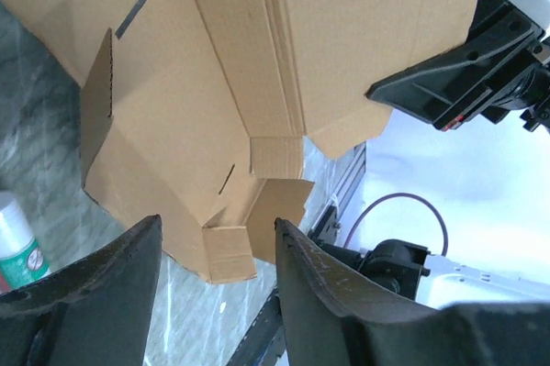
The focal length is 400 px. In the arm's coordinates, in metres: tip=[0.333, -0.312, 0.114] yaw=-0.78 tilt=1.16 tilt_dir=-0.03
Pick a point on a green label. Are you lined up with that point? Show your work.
Green label: pixel (22, 268)
Where the gripper would land if it went straight down: (52, 190)
Offset right in the picture ≈ -0.029 m
Offset up in the picture ≈ -0.026 m
Picture right, in the arm's axes = (cos(yaw), sin(yaw)) = (cos(-0.78), sin(-0.78)) = (0.711, -0.703)
Picture up, in the arm's axes = (-sin(yaw), cos(yaw)) = (0.703, 0.711)
Move = offset right × picture right + offset up × picture up = -0.029 × (0.711, -0.703) + (-0.026) × (0.703, 0.711) = (-0.039, 0.002) m
New position = tip + move = (0.333, -0.312) + (-0.039, 0.002) = (0.294, -0.310) m
Distance to move = √((-0.039)² + 0.002²) = 0.039 m
Lined up (within 0.02 m)? 0.039 ≥ 0.02, so no
